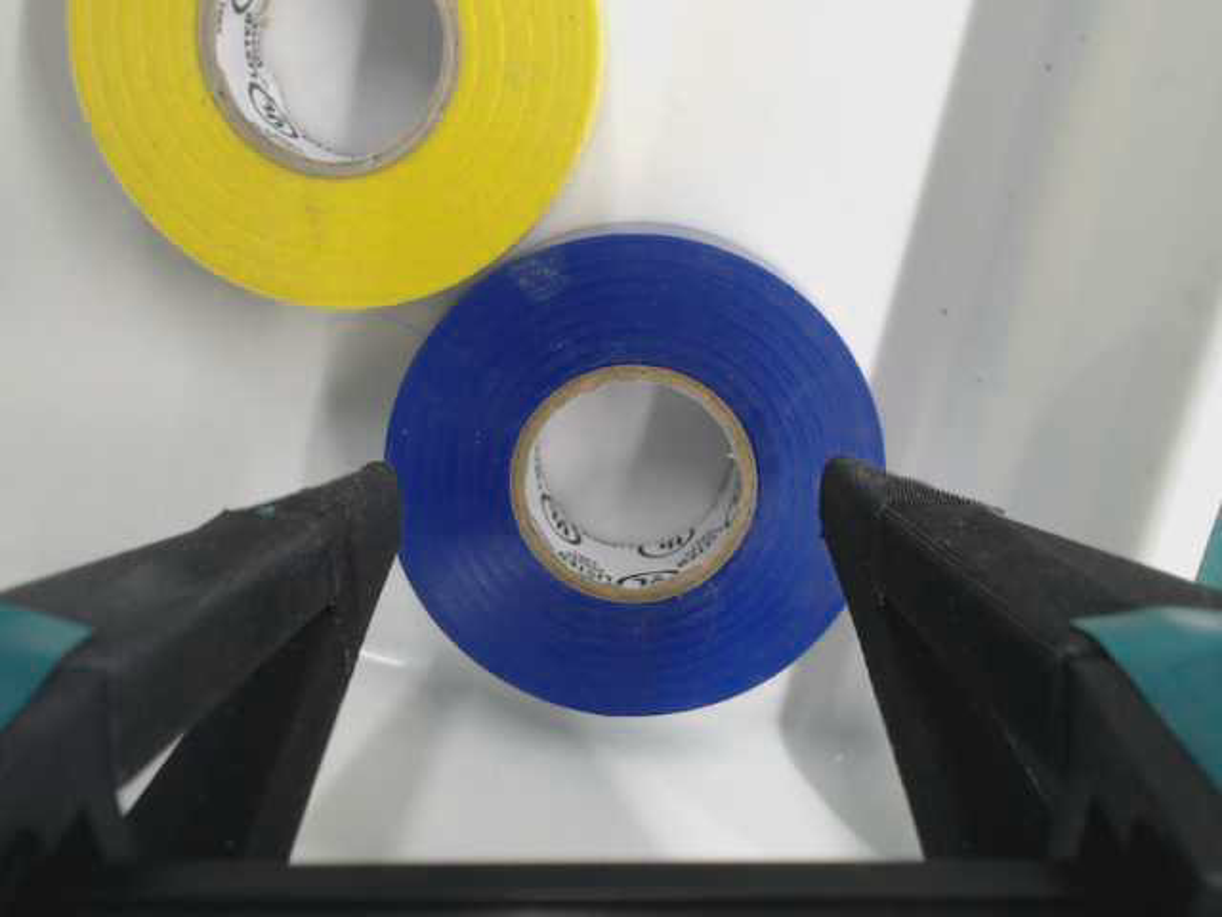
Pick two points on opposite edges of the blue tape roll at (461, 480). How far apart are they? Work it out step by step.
Real span: about 7.3 cm
Edge pixels: (561, 706), (694, 238)
Apparent span = sqrt((694 - 561)^2 + (706 - 238)^2) = 487 px
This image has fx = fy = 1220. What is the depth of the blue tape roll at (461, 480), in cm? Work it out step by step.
Distance = focal length * real span / apparent span = 1220 * 7.3 / 487 = 18.3 cm
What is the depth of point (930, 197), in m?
0.186
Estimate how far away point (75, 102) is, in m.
0.187
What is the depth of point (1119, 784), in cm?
8.6
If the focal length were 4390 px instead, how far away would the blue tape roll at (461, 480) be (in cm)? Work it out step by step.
Distance = focal length * real span / apparent span = 4390 * 7.3 / 487 = 65.8 cm
